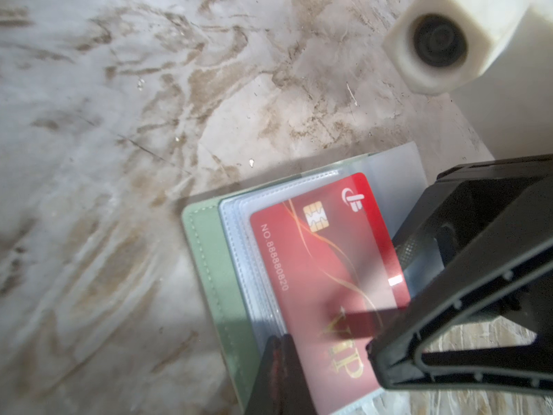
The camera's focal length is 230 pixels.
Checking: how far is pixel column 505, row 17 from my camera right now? It's about 6.9 centimetres away.
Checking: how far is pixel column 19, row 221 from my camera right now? It's about 7.7 centimetres away.
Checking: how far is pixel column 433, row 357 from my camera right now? It's about 7.6 centimetres away.
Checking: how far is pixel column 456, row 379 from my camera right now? It's about 7.4 centimetres away.
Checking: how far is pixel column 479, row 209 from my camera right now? It's about 10.4 centimetres away.
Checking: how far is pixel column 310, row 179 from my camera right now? It's about 10.0 centimetres away.
